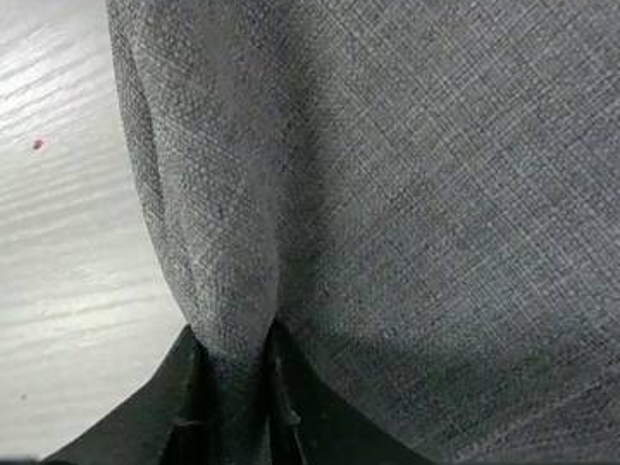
Need depth of the point at (520, 436) from the camera. Tell me briefly.
Looks like 139 mm.
What's the distance from my viewpoint to the point at (295, 123)? Tell me briefly.
Somewhere near 137 mm.
how far away is the point at (507, 38) from the camera in this shot
Answer in a sentence.
It's roughly 123 mm from the lens.
Could you figure out which of the point at (613, 293) and the point at (33, 400) is farther away? Answer in a sentence.
The point at (33, 400) is further away.
The point at (266, 338) is how far from the camera? Answer in a sentence.
I'd say 138 mm.
How far does the point at (567, 307) lie from the point of view of this shot? Tell me briefly.
Depth: 128 mm.
